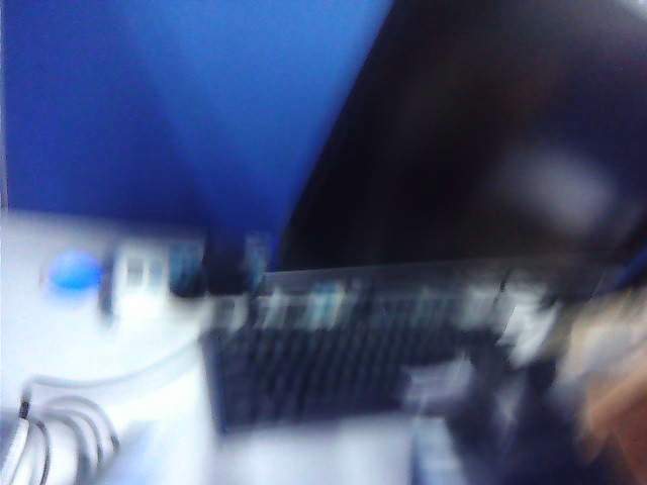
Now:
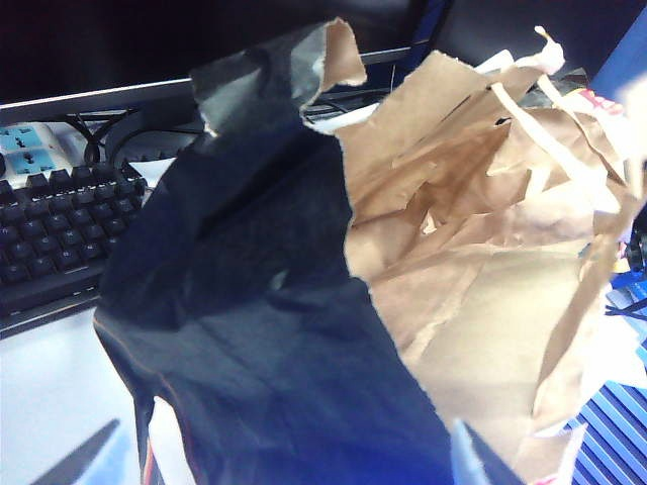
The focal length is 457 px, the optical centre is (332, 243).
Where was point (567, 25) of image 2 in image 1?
out of view
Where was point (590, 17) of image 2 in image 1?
out of view
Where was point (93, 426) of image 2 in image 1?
out of view
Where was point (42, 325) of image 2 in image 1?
[300, 436]
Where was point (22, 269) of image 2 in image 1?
[304, 389]
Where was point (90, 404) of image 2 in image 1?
out of view
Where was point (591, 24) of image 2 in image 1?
out of view
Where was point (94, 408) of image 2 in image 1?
out of view
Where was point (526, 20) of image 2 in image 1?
out of view
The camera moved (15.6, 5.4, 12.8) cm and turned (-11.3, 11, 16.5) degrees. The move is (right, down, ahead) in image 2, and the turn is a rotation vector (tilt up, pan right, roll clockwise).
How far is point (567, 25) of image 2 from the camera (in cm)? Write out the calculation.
Match in image 1: out of view, so can't triangulate
Depth ≈ 67.4 cm
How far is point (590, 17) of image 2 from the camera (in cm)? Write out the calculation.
Match in image 1: out of view, so can't triangulate
Depth ≈ 67.6 cm
